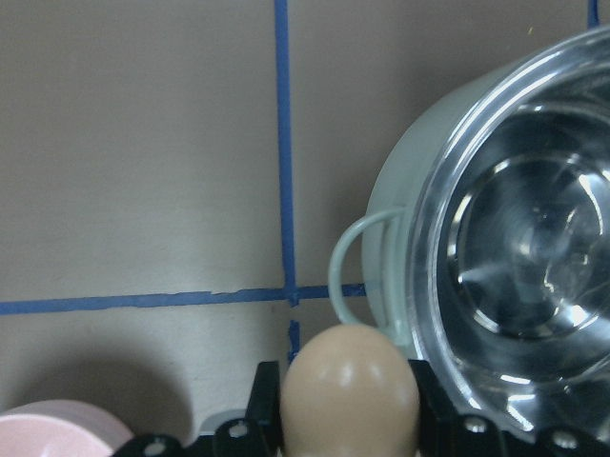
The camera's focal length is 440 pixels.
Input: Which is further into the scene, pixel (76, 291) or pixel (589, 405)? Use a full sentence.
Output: Between pixel (76, 291) and pixel (589, 405), the object deeper in the scene is pixel (76, 291).
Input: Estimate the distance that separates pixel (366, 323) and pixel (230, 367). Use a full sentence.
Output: The actual distance between pixel (366, 323) and pixel (230, 367) is close to 115 mm.
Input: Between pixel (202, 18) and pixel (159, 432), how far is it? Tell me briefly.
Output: Straight-line distance, pixel (159, 432) to pixel (202, 18): 327 mm.
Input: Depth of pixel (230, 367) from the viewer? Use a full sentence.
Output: Pixel (230, 367) is at a depth of 355 mm.
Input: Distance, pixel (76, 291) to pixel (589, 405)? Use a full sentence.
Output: The distance of pixel (76, 291) from pixel (589, 405) is about 375 mm.
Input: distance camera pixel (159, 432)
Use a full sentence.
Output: The photo places pixel (159, 432) at a depth of 356 mm.
